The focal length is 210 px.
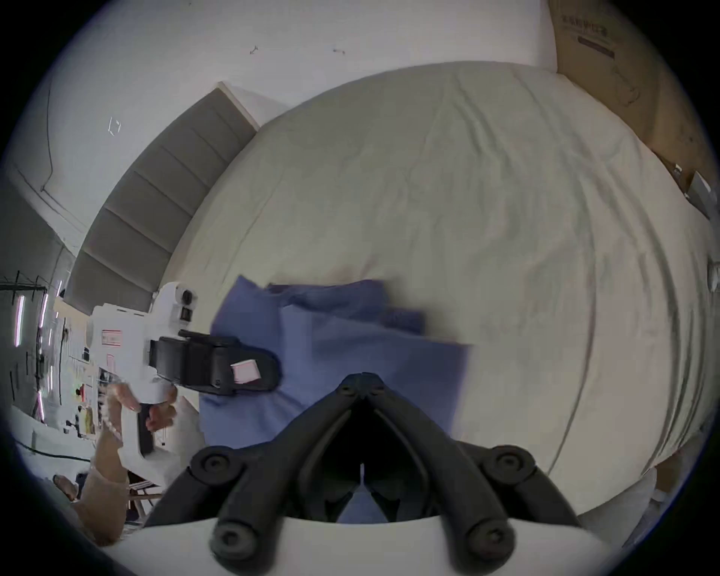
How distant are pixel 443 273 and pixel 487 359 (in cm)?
8.2

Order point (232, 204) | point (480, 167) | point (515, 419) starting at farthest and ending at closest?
point (232, 204)
point (480, 167)
point (515, 419)

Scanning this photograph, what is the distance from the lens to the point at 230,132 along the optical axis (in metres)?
0.71

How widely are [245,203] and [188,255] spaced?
25.2 cm

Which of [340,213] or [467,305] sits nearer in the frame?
[467,305]

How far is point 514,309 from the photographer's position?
0.466ft

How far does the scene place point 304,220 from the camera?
284 millimetres

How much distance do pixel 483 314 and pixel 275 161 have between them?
21.58 inches

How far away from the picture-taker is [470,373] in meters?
0.14

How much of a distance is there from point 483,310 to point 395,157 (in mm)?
241

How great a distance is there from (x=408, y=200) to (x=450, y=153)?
0.10 metres

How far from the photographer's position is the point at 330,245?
24.4 centimetres

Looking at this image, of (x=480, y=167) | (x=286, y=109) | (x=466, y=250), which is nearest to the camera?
(x=466, y=250)

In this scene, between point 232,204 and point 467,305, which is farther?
point 232,204

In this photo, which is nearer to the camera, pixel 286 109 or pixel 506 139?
pixel 506 139

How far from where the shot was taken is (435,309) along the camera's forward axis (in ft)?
0.56

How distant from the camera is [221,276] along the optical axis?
1.062 ft

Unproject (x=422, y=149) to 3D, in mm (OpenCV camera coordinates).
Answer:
(90, -199, 255)

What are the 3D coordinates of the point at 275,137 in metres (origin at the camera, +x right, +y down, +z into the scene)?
(-0.296, -0.529, 0.584)

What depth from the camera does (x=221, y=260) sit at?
34.7 centimetres

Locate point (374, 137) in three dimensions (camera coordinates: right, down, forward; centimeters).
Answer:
(2.5, -26.8, 31.6)

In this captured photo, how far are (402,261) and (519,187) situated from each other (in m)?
0.16

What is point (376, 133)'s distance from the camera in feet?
1.05
